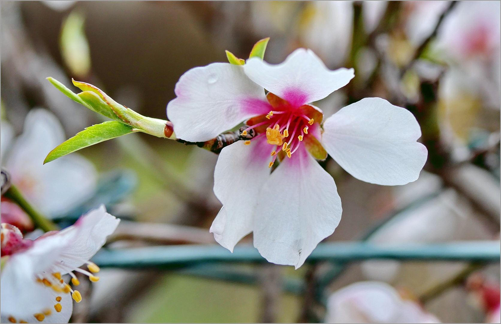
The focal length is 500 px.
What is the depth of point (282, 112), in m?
0.09
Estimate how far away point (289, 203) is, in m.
0.08
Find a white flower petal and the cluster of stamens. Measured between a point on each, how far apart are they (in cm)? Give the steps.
White flower petal: pixel (295, 211), depth ≈ 8.2 cm
Cluster of stamens: pixel (283, 131), depth ≈ 9.0 cm
Difference across the image ≈ 1.4 cm
Depth difference = 9.0 - 8.2 = 0.8 cm
Distance = √(difference across the image² + depth difference²) = √(1.4² + 0.8²) = 1.6 cm
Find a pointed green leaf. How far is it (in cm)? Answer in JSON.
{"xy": [90, 138], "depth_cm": 7.0}
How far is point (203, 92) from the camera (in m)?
0.07
